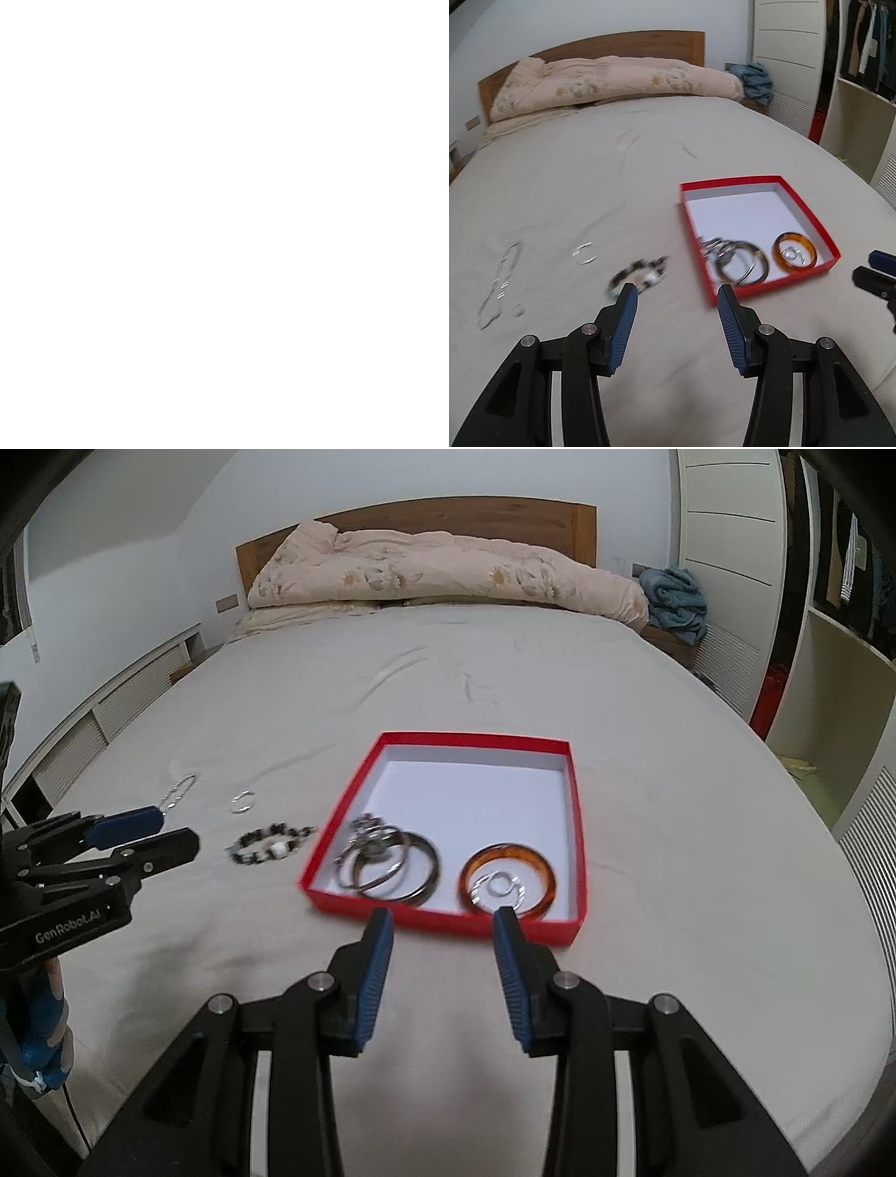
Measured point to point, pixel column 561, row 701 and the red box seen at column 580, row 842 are 13.0 inches apart.
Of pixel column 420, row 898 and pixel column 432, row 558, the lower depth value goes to pixel column 420, row 898.
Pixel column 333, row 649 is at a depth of 30.4 inches.
